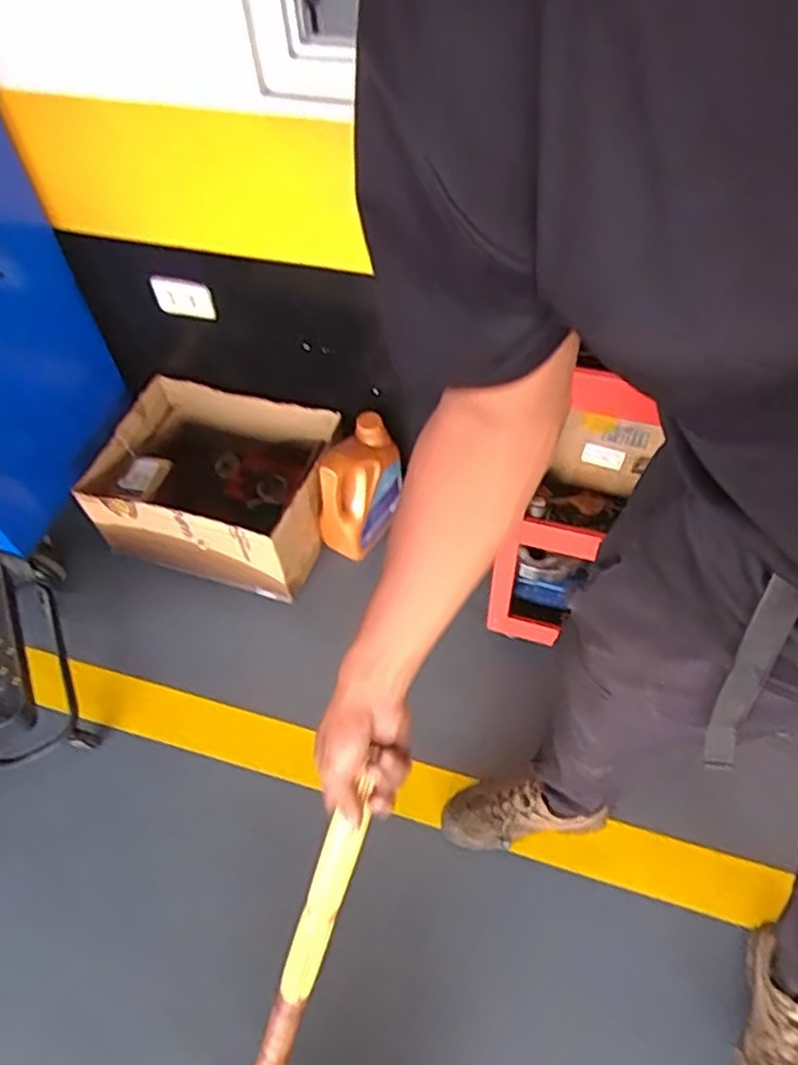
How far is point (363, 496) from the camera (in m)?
1.504
